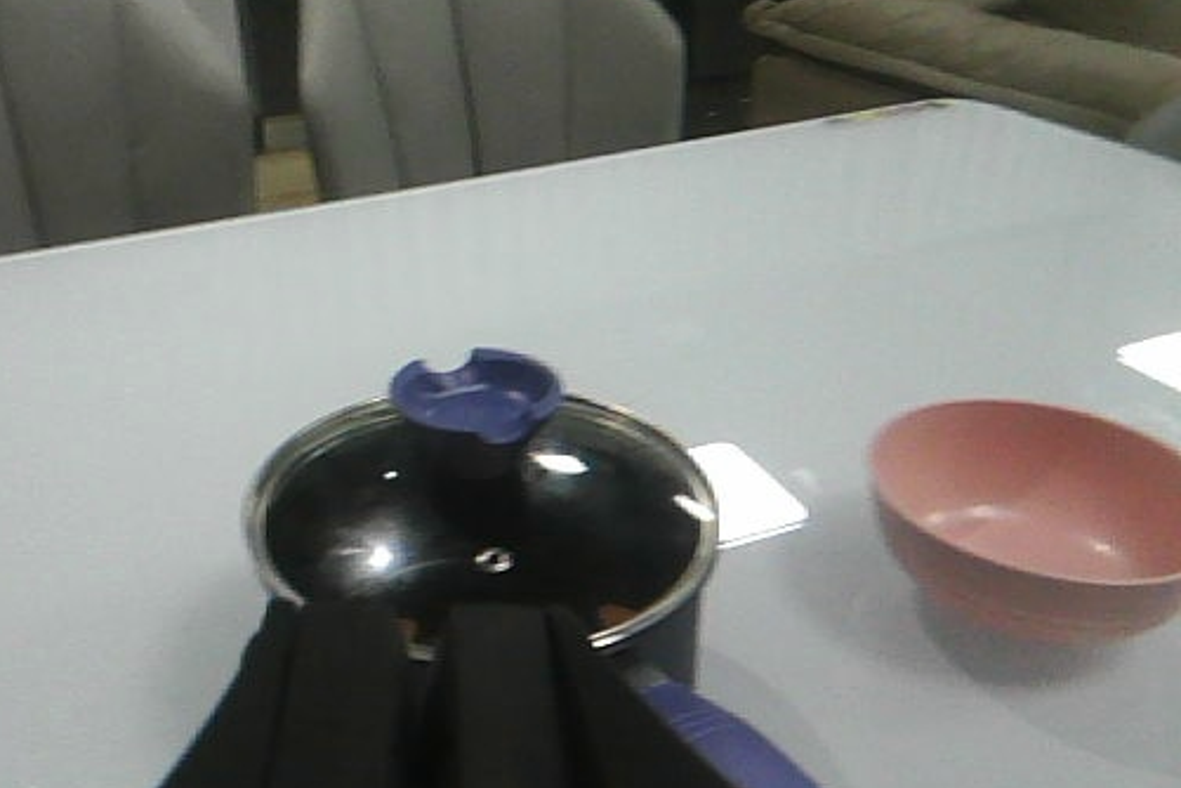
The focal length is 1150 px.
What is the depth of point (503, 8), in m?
1.389
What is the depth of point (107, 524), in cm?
57.0
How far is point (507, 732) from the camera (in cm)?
9.4
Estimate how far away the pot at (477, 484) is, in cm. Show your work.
Physical span ≈ 17.1 cm
Edge pixels: (252, 484), (717, 526)
Span in the image = sqrt((717 - 252)^2 + (526 - 484)^2) = 467 px
Depth = focal length * physical span / span in the image = 1150 * 17.1 / 467 = 42.1 cm
